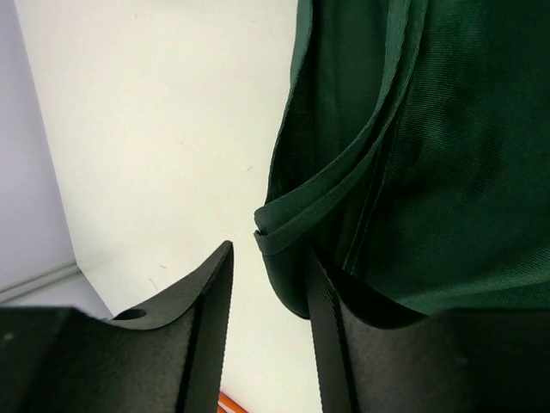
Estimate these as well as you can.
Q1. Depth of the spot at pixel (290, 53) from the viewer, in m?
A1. Around 0.162 metres.

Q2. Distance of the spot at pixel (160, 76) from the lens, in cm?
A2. Around 25.0 centimetres.

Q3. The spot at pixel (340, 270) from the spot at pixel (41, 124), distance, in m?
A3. Around 0.621 metres.

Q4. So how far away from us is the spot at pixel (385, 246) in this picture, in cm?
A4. Around 13.8 centimetres.

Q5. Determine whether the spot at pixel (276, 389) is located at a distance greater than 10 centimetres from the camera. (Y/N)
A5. Y.

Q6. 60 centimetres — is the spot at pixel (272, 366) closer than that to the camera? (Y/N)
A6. Y.

